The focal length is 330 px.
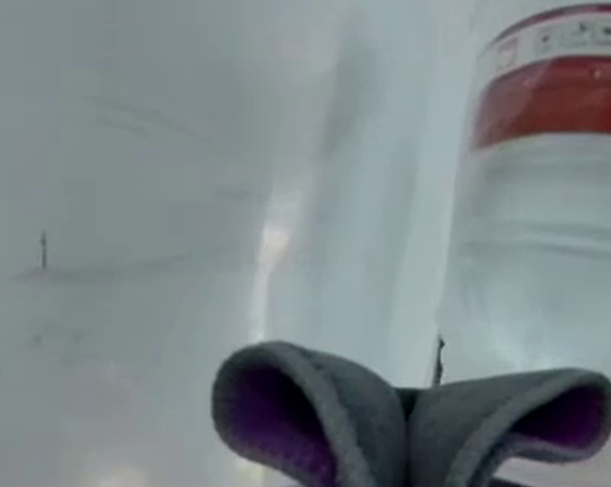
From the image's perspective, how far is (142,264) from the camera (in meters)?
0.243

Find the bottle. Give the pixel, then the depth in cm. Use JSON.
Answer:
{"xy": [605, 206], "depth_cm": 14.8}

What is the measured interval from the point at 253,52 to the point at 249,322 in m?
0.248

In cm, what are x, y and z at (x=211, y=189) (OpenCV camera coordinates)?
(-7.7, -4.5, 28.7)

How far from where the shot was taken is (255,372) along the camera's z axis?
0.272ft

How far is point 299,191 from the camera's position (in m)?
0.365

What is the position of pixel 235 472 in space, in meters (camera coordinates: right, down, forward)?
(-0.083, 0.222, 0.297)

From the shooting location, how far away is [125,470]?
8.46 inches

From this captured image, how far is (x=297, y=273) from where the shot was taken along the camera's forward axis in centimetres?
36.4

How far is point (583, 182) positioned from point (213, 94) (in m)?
0.281

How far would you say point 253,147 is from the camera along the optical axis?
31.9cm

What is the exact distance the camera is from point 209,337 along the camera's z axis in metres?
0.287

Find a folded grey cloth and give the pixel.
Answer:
[410, 446]

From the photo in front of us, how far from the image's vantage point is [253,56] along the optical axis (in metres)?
0.306

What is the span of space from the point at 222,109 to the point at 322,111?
12.9cm

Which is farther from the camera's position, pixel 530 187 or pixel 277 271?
pixel 277 271

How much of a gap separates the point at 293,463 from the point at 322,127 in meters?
0.361

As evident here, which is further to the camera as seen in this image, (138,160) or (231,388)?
(138,160)

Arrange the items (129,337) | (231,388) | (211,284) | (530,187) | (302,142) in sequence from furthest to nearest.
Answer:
(302,142) → (211,284) → (129,337) → (530,187) → (231,388)
